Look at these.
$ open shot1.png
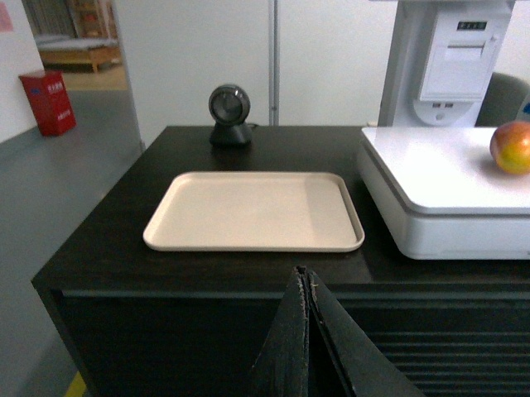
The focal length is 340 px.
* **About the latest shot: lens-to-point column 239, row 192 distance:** 58.1 centimeters
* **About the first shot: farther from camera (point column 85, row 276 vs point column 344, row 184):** point column 344, row 184
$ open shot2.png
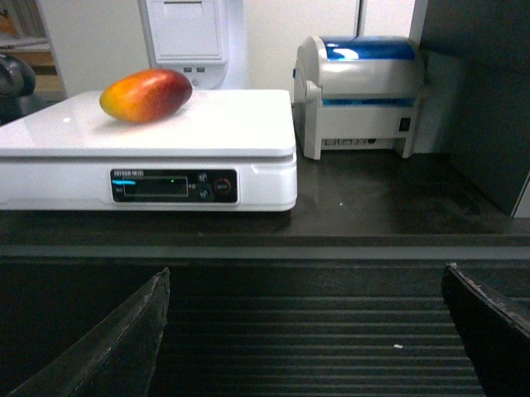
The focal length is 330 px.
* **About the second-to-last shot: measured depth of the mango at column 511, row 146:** 41.4 centimeters
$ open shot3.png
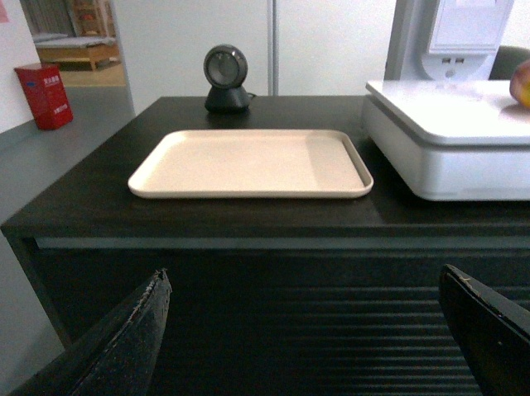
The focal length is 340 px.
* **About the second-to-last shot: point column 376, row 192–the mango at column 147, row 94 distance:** 30.5 centimeters
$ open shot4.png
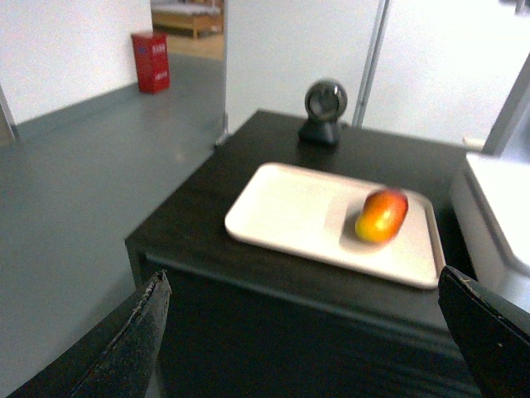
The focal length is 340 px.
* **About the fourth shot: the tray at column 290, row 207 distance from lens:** 53.1 centimeters
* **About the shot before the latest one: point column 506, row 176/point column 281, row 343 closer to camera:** point column 506, row 176
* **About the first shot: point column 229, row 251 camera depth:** 44.5 centimeters
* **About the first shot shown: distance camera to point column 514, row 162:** 41.0 centimeters
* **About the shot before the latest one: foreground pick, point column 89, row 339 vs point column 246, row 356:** point column 89, row 339
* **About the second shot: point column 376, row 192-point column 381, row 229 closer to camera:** point column 381, row 229
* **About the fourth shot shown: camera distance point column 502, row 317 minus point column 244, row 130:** -69.6 centimeters
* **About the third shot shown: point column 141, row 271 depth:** 37.9 centimeters
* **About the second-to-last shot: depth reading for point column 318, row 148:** 53.2 centimeters
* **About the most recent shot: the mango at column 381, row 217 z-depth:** 45.0 centimeters
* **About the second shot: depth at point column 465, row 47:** 36.4 centimeters
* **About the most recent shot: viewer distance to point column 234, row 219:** 48.5 centimeters
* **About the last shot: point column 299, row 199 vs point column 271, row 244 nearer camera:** point column 271, row 244
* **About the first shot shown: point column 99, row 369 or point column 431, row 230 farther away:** point column 99, row 369
